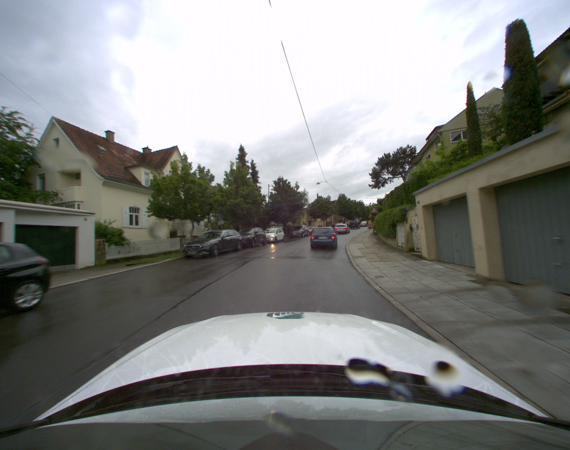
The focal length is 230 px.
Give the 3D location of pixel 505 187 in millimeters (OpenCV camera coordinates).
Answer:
(4919, -820, 5148)

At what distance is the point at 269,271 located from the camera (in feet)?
25.2

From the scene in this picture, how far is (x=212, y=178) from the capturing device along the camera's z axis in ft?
57.5

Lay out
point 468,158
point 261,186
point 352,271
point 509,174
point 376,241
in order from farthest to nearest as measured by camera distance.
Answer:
point 261,186 > point 376,241 > point 468,158 > point 352,271 > point 509,174

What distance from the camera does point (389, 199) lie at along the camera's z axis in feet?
51.9

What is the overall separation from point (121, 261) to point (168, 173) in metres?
6.13

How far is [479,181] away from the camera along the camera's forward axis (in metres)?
5.46

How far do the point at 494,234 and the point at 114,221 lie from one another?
20.7 metres

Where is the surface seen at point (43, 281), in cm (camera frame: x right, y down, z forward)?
(-515, 119, 480)

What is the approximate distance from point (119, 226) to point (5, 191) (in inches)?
239

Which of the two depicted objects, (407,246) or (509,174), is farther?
(407,246)

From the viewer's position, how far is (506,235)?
520cm

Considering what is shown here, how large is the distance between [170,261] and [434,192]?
1174 cm

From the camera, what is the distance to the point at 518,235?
4.90m

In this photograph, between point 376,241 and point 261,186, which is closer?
point 376,241

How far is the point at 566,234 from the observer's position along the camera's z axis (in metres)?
3.98

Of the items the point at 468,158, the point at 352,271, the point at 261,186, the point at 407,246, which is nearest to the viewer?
the point at 352,271

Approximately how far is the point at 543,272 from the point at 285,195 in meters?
28.1

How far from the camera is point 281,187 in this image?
32.7 metres

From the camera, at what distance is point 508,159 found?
4.64m

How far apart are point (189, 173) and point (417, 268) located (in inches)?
518

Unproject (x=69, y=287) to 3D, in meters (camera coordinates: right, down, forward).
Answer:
(-6.39, 1.81, 6.67)

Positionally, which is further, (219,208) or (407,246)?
(219,208)
